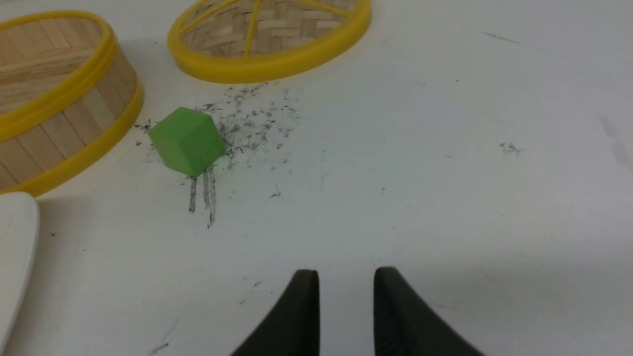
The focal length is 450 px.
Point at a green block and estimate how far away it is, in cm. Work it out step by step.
Pixel: (185, 137)
Edge pixels: (168, 115), (208, 167)
Size in the image = sqrt((208 - 168)^2 + (167 - 115)^2) = 66 px
True size: about 4.7 cm
Distance = focal length * true size / size in the image = 450 * 4.7 / 66 = 32.0 cm
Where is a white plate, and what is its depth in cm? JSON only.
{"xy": [18, 205], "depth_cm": 30.1}
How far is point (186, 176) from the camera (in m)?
0.333
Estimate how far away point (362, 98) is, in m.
0.371
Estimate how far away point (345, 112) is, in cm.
35.9
